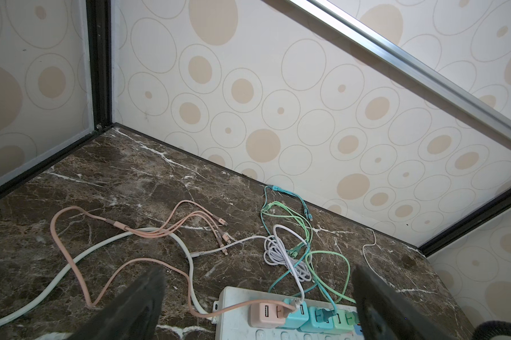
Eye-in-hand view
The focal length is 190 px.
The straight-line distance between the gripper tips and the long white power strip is 24.5 cm.
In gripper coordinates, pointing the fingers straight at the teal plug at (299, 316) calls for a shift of 6.2 cm to the right and 21.7 cm down.
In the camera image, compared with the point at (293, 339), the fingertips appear higher.
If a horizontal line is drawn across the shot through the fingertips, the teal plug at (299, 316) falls below it.
